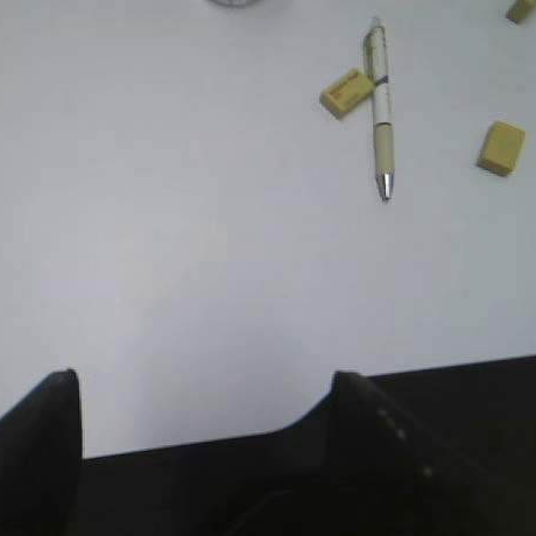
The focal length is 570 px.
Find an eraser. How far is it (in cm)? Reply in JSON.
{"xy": [344, 96], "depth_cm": 39.2}
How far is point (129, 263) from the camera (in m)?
0.359
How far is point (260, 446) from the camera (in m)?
0.326
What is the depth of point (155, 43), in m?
0.417
